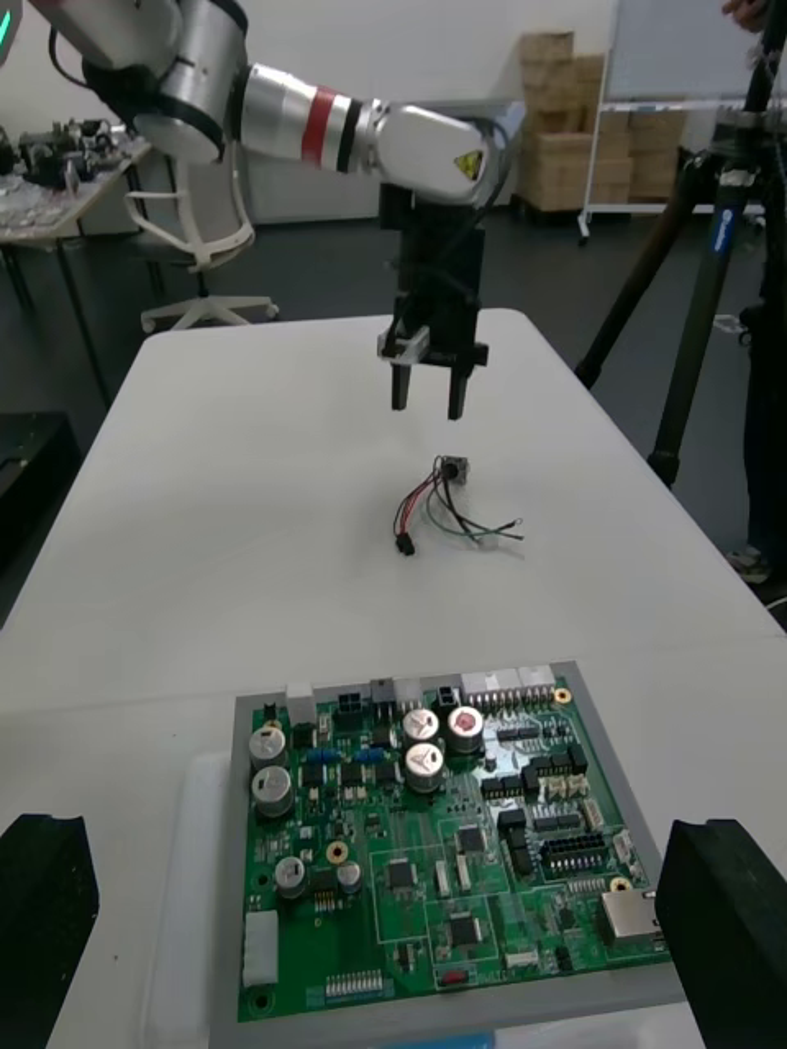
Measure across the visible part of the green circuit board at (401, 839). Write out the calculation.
Real size ≈ 17.1 cm
Edges: (246, 861), (618, 809)
Apparent size = √((618 − 246)² + (861 − 809)²) = 376 px
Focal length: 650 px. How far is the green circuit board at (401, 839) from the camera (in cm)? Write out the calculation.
Depth = focal length × real size ÷ apparent size = 650 × 17.1 ÷ 376 = 29.6 cm
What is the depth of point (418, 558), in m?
0.66
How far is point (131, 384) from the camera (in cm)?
103.6
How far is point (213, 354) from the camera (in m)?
1.13
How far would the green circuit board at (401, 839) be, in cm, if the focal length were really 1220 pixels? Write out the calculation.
Depth = focal length × real size ÷ apparent size = 1220 × 17.1 ÷ 376 = 55.5 cm
